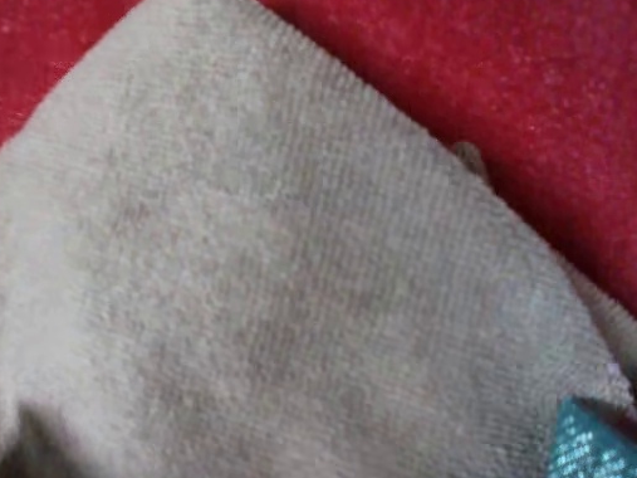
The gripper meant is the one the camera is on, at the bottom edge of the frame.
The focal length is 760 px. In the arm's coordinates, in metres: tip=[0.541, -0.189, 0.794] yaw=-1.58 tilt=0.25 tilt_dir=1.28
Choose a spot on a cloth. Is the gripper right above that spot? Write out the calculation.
Cloth: pixel (248, 302)
Going straight down, the gripper lands at: (253, 454)
Gap right in the image ≈ -0.002 m
Gap up in the image ≈ 0.023 m
Image right, in the arm's axes = (cos(yaw), sin(yaw)) = (cos(-1.58), sin(-1.58)) = (-0.009, -1.000)
Image up, in the arm's axes = (-sin(yaw), cos(yaw)) = (1.000, -0.009)
Move = gap right × image right + gap up × image up = -0.002 × (-0.009, -1.000) + 0.023 × (1.000, -0.009) = (0.023, 0.002) m
Target = tip + move = (0.541, -0.189) + (0.023, 0.002) = (0.564, -0.187) m
Distance to move = √(0.023² + 0.002²) = 0.023 m
Lined up (within 0.02 m)? 0.023 ≥ 0.02, so no
